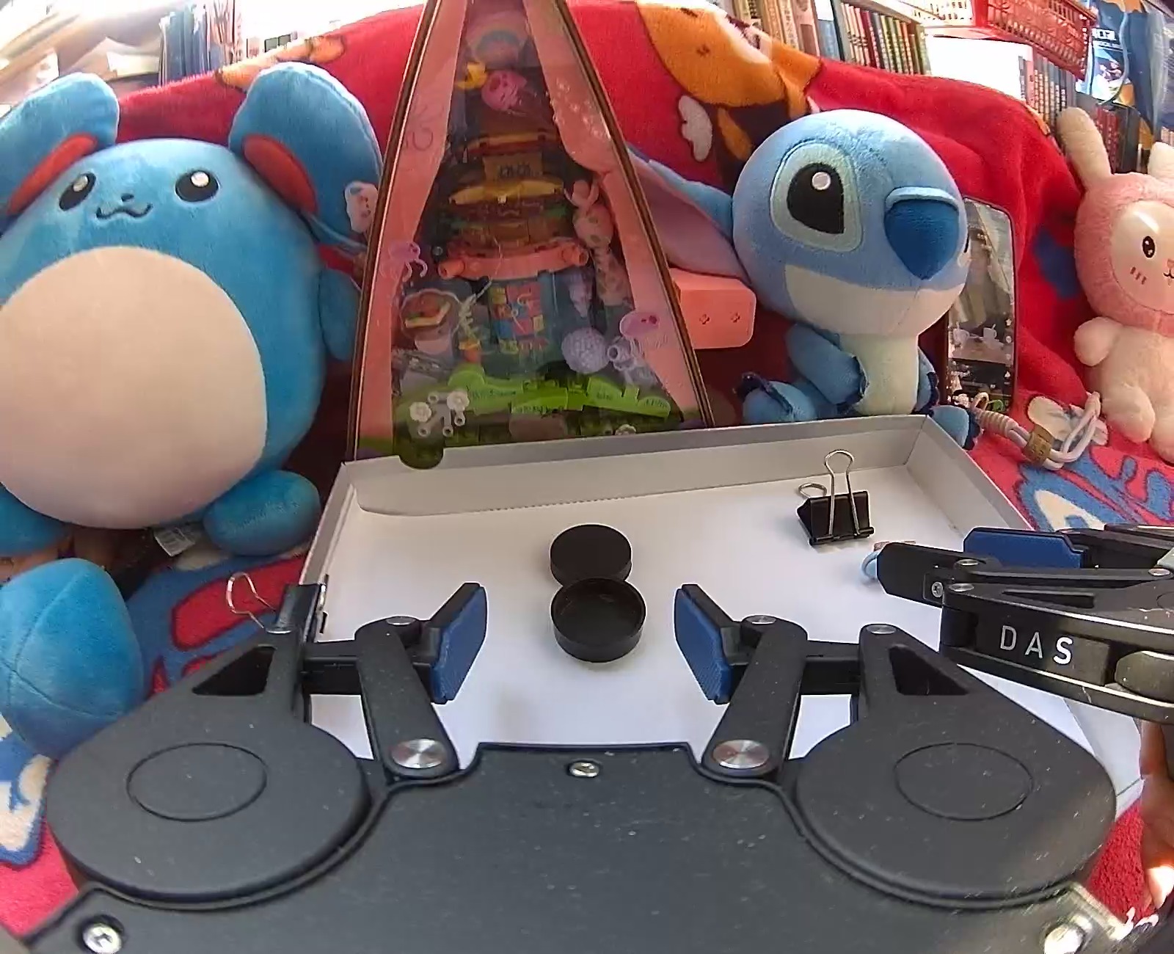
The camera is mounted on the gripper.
What is the camera-relative position of the black round disc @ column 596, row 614, in cm, with the axes x right, y down, z forward? 0.5, 5.5, 19.4
